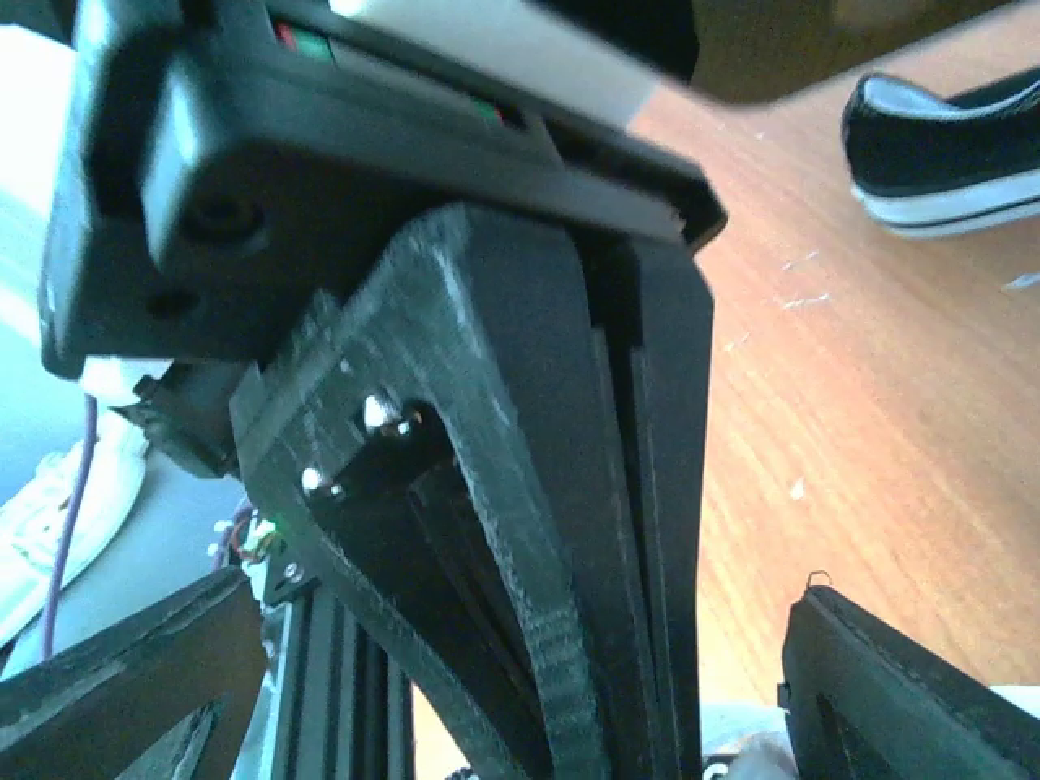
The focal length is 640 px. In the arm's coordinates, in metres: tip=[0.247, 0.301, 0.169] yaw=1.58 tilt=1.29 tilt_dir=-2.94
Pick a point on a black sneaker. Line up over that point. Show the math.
Black sneaker: at (940, 166)
Going straight down, the gripper lands at: (527, 614)
Offset right in the picture ≈ 0.124 m
Offset up in the picture ≈ 0.211 m
Picture right, in the arm's axes = (cos(yaw), sin(yaw)) = (cos(1.58), sin(1.58)) = (-0.009, 1.000)
Picture up, in the arm's axes = (-sin(yaw), cos(yaw)) = (-1.000, -0.009)
Move = offset right · picture right + offset up · picture up = 0.124 · (-0.009, 1.000) + 0.211 · (-1.000, -0.009) = (-0.212, 0.122) m
New position = tip + move = (0.247, 0.301) + (-0.212, 0.122) = (0.035, 0.423) m
Length of the move = √((-0.212)² + 0.122²) = 0.245 m
Lined up to begin with (within 0.02 m)? 0.245 ≥ 0.02, so no
